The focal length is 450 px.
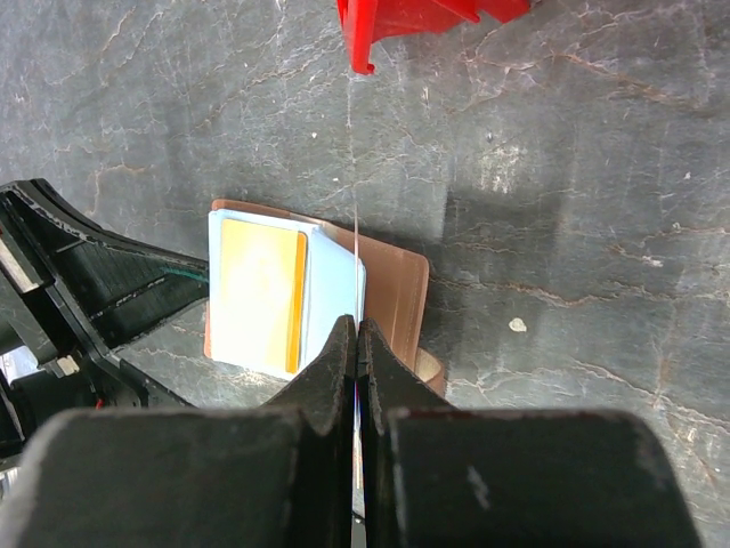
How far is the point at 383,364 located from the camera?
4.04 inches

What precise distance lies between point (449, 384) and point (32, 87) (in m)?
0.462

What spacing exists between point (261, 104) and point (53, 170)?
11.74 inches

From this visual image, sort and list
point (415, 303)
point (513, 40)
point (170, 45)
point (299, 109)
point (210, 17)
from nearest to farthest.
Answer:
point (513, 40) → point (415, 303) → point (299, 109) → point (210, 17) → point (170, 45)

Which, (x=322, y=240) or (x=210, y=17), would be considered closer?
(x=322, y=240)

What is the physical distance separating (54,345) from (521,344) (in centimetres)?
22.5

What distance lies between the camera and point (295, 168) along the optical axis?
24.2cm

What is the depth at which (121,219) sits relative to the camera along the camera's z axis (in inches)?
14.40

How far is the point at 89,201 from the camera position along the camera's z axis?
0.393 metres

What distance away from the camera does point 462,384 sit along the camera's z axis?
21.0 centimetres

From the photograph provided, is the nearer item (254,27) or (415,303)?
(415,303)

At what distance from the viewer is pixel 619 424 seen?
0.034 metres

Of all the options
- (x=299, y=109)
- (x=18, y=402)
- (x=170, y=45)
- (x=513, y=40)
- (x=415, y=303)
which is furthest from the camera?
(x=18, y=402)

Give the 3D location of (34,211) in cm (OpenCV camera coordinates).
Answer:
(-16.6, -3.2, 22.3)

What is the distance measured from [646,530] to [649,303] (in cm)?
15.4

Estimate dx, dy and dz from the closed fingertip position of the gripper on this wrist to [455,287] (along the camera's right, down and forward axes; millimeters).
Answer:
(44, -12, 53)

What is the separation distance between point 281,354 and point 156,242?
156 millimetres

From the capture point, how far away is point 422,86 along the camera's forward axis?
0.626 ft

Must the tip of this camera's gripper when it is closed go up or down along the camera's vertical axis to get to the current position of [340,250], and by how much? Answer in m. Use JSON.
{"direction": "up", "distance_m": 0.029}

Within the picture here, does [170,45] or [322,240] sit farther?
[170,45]

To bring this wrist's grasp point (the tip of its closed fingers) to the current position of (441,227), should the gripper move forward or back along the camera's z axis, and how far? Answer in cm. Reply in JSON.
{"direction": "forward", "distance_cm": 5.0}

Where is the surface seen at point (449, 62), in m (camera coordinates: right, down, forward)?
(0.036, -0.087, 0.182)

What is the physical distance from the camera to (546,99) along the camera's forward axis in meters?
0.164

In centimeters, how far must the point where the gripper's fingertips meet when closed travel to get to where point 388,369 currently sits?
5.0

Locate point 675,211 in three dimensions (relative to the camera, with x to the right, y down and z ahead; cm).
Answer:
(10.5, -2.1, 14.8)

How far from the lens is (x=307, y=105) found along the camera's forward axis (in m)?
0.229

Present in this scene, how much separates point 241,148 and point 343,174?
0.078 metres
